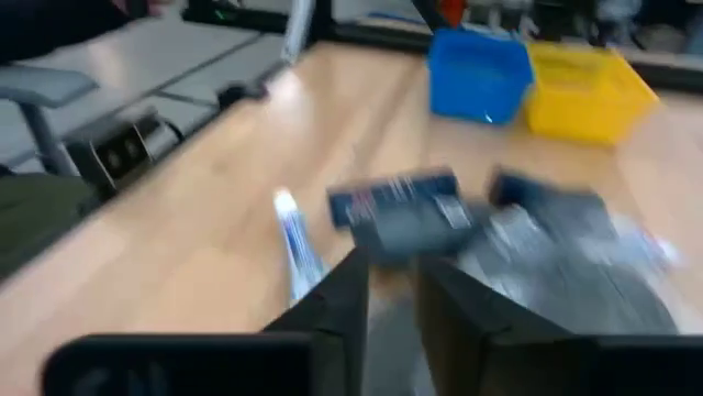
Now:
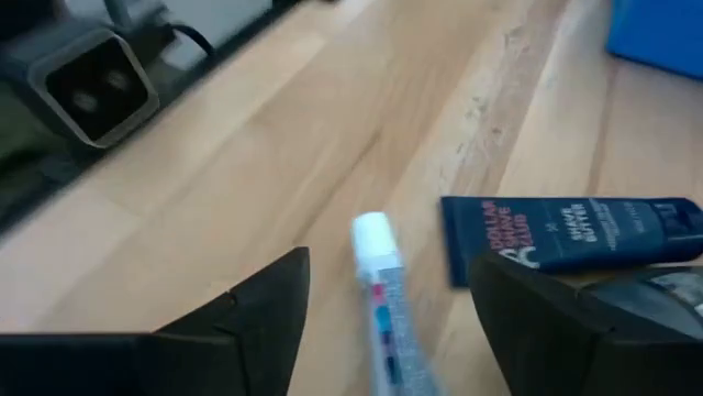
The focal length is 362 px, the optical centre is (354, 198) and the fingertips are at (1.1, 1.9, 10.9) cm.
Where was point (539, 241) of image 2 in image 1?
[378, 201]
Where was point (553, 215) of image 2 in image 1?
[387, 193]
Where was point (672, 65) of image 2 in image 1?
[466, 115]
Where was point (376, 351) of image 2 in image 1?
[289, 256]
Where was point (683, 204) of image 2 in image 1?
[450, 178]
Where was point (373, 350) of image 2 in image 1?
[289, 257]
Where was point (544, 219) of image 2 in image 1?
[382, 194]
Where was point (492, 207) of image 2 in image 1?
[356, 193]
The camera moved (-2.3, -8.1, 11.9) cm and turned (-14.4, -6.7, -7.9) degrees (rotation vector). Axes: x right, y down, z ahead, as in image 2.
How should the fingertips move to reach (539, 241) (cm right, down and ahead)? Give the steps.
Same point in image 1: (378, 201)
Lens distortion: small
Without the rotation = (378, 201) rotated by (14.4, 6.7, 7.9) degrees = (428, 114)
Shift in y = 114 - 241 = -127 px
Pixels from centre = 114 - 198 = -84 px
Depth = (focal length × move down - pixels from centre × move ahead) / shift = (362 × (-8.1) - (-84) × 11.9) / (-127) = (-2932.2 - (-999.6)) / (-127) = -1932.6 / (-127) = 15.2 cm
Right of the camera = (x - centre x) × depth / focal length = (539 - 354) × 15.2 / 362 = 7.8 cm
Down from the camera = (y - centre y) × depth / focal length = (241 - 198) × 15.2 / 362 = 1.8 cm
From the fingertips = (right, down, depth) - fingertips = (7.8, 1.8, 15.2) - (1.1, 1.9, 10.9) = (6.7, -0.1, 4.3) cm
Would the fingertips close on that exact spot? no
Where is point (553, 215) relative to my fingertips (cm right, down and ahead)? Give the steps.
Same point in image 1: (387, 193)
Lens distortion: small
Without the rotation = (387, 193) rotated by (14.4, 6.7, 7.9) degrees = (439, 107)
Shift in x = 439 - 553 = -114 px
Pixels from centre = 439 - 354 = 85 px
Depth = (focal length × move right - pixels from centre × move ahead) / shift = (362 × (-2.3) - 85 × 11.9) / (-114) = (-832.6 - 1011.5) / (-114) = -1844.1 / (-114) = 16.2 cm
Right of the camera = (x - centre x) × depth / focal length = (553 - 354) × 16.2 / 362 = 8.9 cm
Down from the camera = (y - centre y) × depth / focal length = (215 - 198) × 16.2 / 362 = 0.8 cm
From the fingertips = (right, down, depth) - fingertips = (8.9, 0.8, 16.2) - (1.1, 1.9, 10.9) = (7.8, -1.1, 5.3) cm
Would the fingertips close on that exact spot? no
